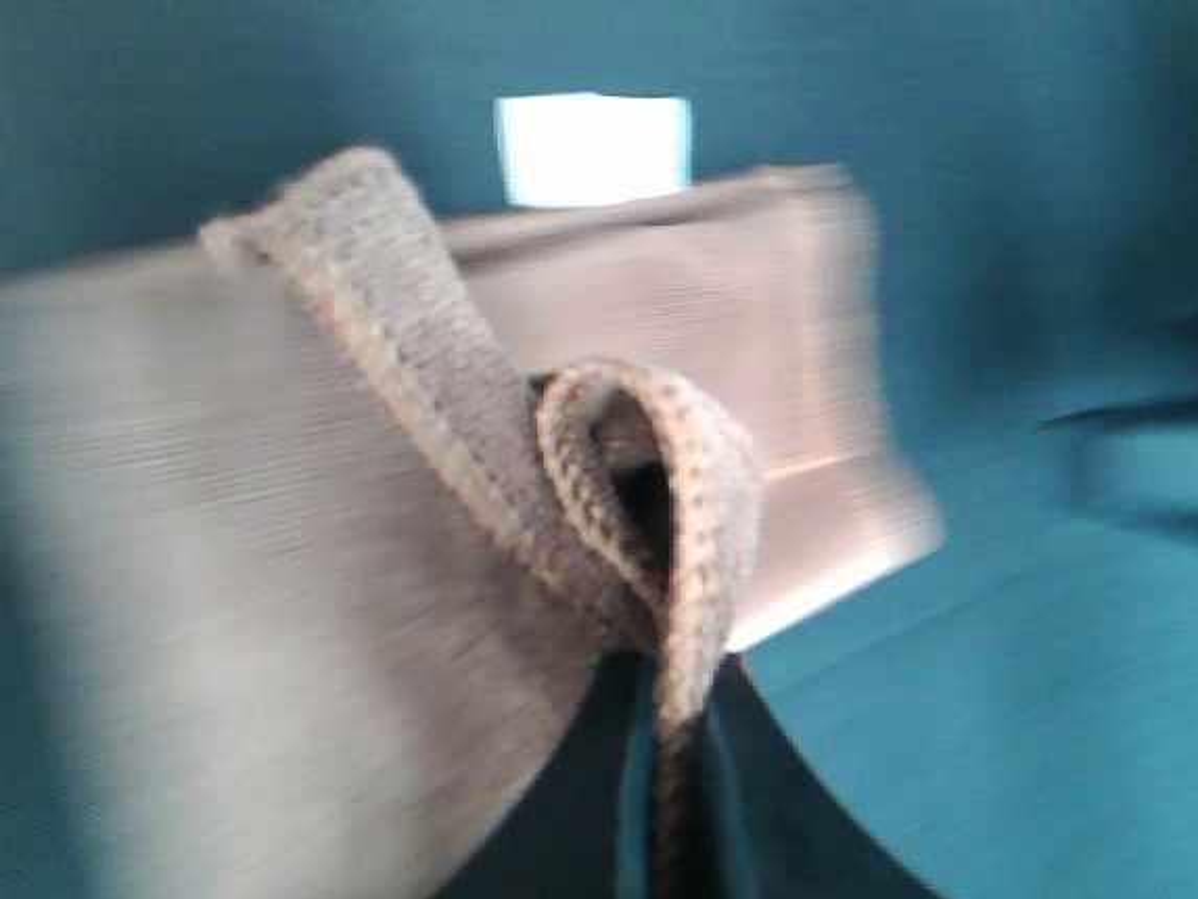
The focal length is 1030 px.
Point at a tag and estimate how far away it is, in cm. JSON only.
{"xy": [596, 147], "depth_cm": 24.7}
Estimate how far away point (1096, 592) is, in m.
0.35
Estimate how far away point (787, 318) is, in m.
0.28
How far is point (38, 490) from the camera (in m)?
0.19
